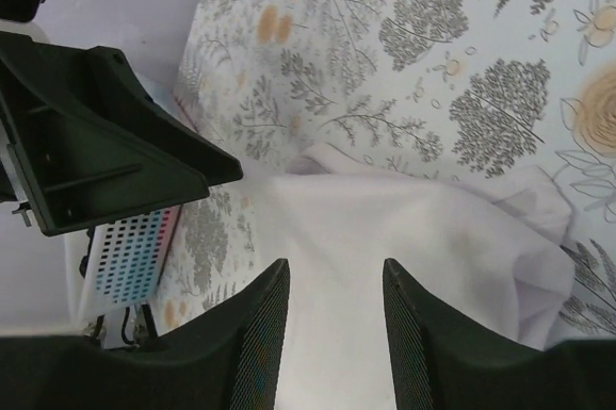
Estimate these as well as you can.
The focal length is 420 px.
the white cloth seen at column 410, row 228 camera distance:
7.7 inches
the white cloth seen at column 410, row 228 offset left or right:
1.4 inches to the right
